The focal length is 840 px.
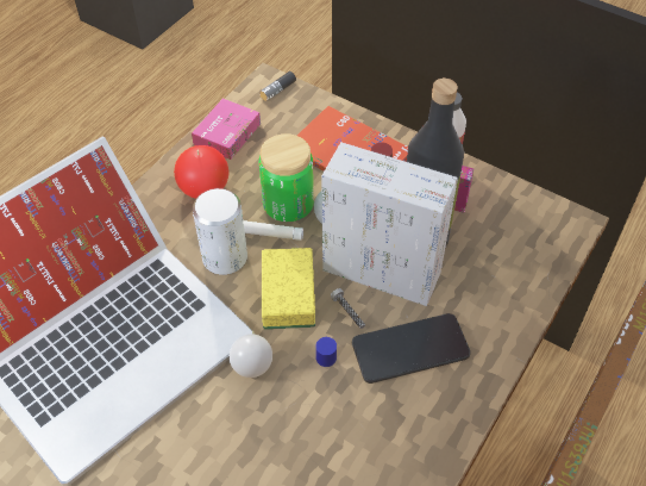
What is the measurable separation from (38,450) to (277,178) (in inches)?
18.71

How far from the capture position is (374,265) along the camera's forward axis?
116.4 centimetres

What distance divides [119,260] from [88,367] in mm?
163

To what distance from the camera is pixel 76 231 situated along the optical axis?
1.160m

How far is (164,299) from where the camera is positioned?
1186 millimetres

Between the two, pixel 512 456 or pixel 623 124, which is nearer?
pixel 623 124

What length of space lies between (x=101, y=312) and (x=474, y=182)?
0.601 metres

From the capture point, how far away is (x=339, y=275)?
1220 millimetres

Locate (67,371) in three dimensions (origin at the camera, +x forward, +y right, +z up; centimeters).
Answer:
(111.8, -33.6, -16.8)

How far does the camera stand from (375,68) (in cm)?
171.9

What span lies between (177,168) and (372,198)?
358mm

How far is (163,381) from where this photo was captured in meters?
1.108

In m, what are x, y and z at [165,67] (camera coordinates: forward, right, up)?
(2.641, -0.495, 0.553)

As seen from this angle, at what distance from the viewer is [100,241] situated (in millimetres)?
1181

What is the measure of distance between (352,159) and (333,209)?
0.073 m

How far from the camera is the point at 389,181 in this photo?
1.054 meters

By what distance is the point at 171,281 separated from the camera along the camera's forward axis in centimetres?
120.3

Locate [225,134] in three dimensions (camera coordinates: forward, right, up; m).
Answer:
(1.360, -0.158, 0.177)

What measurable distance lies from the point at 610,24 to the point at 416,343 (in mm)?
626
